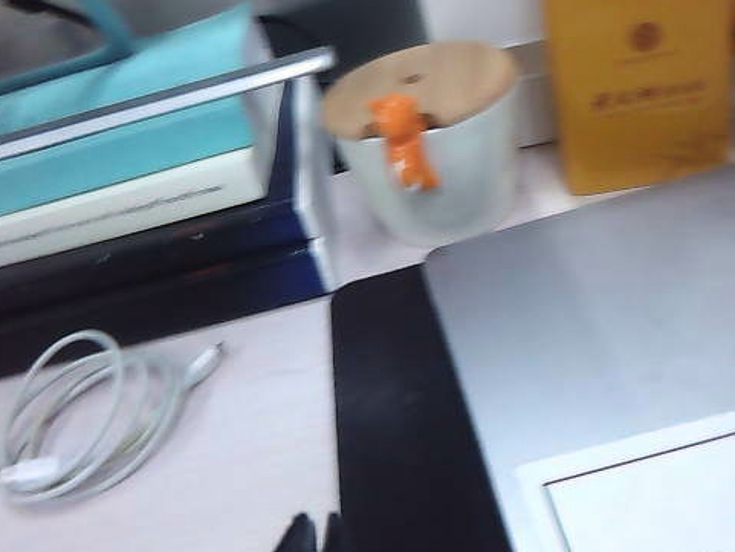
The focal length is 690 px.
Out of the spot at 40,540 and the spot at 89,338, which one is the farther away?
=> the spot at 89,338
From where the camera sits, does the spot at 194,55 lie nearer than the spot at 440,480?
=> no
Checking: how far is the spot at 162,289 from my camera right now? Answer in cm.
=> 36.5 cm
